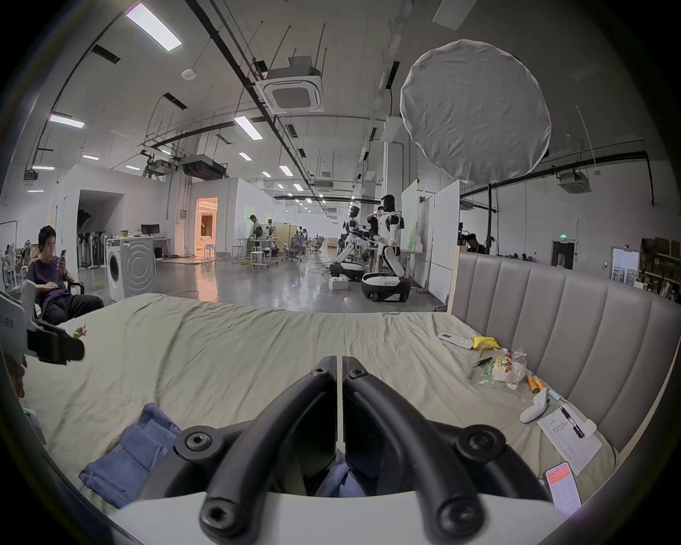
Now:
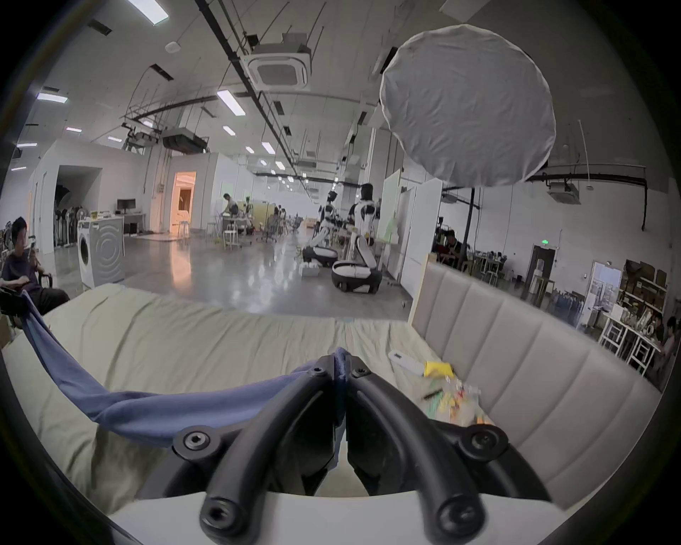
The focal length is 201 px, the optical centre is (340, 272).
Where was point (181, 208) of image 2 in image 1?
[203, 233]
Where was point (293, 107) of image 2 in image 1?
[306, 129]
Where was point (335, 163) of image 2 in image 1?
[351, 181]
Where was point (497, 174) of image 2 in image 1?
[508, 167]
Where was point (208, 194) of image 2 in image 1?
[231, 219]
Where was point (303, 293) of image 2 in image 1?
[335, 305]
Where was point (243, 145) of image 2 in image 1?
[260, 170]
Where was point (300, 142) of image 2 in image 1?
[315, 163]
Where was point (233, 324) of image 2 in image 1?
[288, 321]
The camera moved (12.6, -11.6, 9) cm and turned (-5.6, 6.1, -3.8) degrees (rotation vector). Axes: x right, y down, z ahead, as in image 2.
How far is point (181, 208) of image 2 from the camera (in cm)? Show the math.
Same point in image 1: (203, 233)
Lens distortion: too large to triangulate
Depth by eye ≈ 545.7 cm
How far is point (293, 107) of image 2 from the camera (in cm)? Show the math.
Same point in image 1: (306, 129)
Lens distortion: too large to triangulate
Depth by eye ≈ 498.9 cm
